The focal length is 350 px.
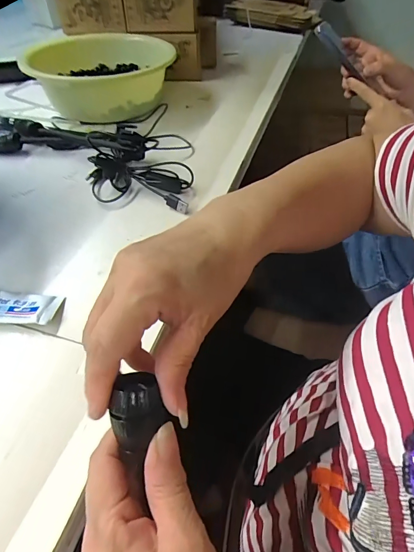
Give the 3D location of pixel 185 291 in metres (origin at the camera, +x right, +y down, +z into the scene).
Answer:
(-0.011, 0.008, 0.178)

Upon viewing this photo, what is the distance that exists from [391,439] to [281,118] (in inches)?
44.03

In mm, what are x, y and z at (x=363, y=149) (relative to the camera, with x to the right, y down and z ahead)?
(138, -111, 309)

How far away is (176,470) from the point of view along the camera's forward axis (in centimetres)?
18.1

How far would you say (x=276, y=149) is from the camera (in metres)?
1.135

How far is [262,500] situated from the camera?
0.266 meters

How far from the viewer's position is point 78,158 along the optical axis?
0.488 meters

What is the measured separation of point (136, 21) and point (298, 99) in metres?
0.596

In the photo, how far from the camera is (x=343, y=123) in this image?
1118mm

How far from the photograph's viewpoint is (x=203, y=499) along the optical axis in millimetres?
761

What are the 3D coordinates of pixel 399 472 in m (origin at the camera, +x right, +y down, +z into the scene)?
(0.097, 0.099, 0.176)

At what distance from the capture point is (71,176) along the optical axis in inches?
18.17

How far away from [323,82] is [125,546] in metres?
1.173

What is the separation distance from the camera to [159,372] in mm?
186

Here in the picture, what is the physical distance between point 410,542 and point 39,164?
0.535m

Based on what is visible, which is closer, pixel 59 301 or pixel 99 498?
pixel 99 498

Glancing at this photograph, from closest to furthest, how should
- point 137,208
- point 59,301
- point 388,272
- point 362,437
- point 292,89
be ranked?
point 362,437, point 59,301, point 137,208, point 388,272, point 292,89

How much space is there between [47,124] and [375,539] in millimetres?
578

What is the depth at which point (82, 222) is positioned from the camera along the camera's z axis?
0.407 m

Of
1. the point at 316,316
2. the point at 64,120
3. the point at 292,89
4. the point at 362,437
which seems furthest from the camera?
the point at 292,89

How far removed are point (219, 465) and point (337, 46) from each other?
833 mm

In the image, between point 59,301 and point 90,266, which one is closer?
point 59,301

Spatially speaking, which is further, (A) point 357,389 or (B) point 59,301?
(B) point 59,301
